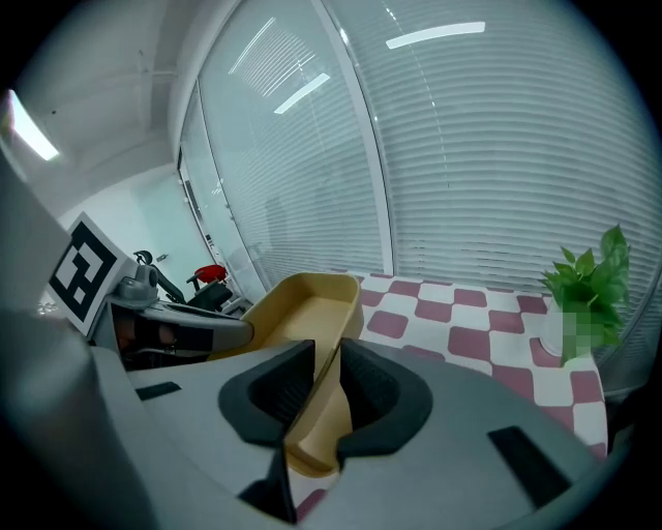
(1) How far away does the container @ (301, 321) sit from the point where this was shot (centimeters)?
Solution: around 16.1 cm
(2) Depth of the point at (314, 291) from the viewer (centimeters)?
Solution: around 18.3 cm
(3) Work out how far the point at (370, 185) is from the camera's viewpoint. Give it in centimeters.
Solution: around 42.7 cm
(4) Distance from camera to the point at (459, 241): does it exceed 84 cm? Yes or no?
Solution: no
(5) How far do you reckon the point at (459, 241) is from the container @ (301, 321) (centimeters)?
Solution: around 43.9 cm
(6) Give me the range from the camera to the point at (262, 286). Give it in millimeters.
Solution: around 1310 mm
